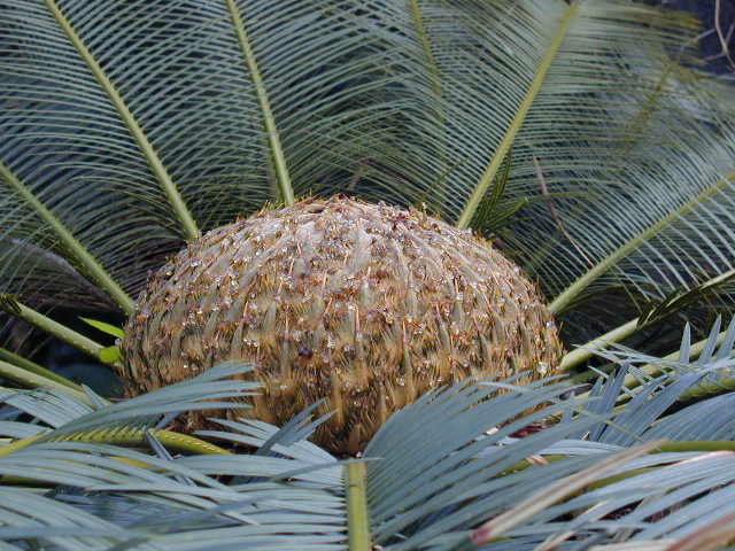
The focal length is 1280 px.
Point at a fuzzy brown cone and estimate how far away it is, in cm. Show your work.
Location: (340, 315)
Edges: (130, 318), (547, 311)
Apparent size = √((547 - 130)² + (318 - 311)²) = 417 px
Physical size ≈ 35.0 cm
Depth = focal length × physical size / apparent size = 1280 × 35.0 / 417 = 107.4 cm
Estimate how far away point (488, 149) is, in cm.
150.9
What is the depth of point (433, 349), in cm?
105.3
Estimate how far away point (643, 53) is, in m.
1.505
